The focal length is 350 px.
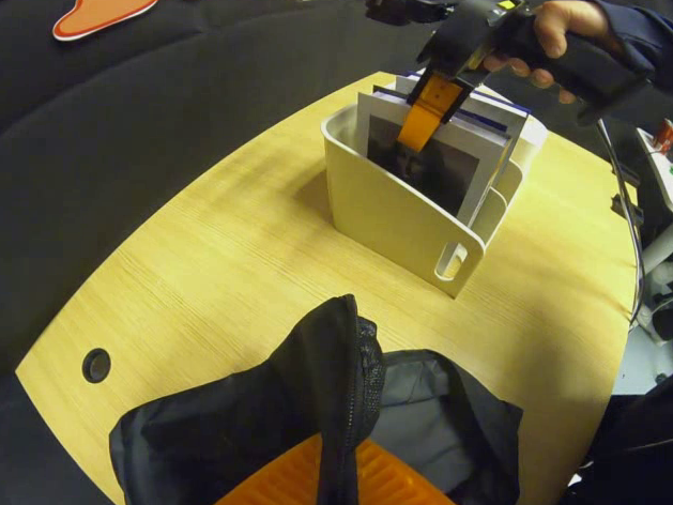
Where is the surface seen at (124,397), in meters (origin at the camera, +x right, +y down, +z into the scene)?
(-0.298, 0.213, 0.369)

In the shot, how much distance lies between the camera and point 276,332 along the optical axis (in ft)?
1.404

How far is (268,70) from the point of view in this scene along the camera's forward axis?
528 mm

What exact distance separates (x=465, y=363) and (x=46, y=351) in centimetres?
66.5

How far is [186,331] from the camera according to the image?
0.430 meters

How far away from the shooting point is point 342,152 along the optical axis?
1.233 feet

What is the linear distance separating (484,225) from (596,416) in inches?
14.11

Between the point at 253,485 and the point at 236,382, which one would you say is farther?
the point at 236,382

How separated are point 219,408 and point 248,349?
0.342ft

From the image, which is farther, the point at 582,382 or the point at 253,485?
the point at 582,382

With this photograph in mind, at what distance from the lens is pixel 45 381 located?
0.375m

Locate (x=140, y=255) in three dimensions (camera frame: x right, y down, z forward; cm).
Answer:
(-32.7, -0.8, 51.1)

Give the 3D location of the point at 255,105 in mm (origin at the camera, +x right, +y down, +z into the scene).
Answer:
(-149, -322, 585)

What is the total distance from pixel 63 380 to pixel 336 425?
52.3cm

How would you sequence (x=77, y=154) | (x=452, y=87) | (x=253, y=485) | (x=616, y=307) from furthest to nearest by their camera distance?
(x=616, y=307), (x=77, y=154), (x=452, y=87), (x=253, y=485)

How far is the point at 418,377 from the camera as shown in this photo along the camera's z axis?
35.4 cm

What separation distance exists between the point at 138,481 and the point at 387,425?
0.289 meters

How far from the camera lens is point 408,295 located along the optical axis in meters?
0.458

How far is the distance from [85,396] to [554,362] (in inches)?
27.30

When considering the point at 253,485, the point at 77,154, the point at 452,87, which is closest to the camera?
the point at 253,485

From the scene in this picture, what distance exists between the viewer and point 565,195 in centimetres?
58.7

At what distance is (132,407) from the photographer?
1.185ft

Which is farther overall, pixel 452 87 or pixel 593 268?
pixel 593 268
